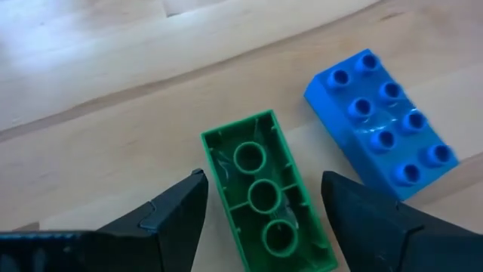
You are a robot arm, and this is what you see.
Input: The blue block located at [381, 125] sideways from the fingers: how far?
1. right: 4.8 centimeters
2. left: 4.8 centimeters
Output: 1. right: 4.8 centimeters
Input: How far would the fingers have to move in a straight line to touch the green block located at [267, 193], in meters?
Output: 0.012 meters
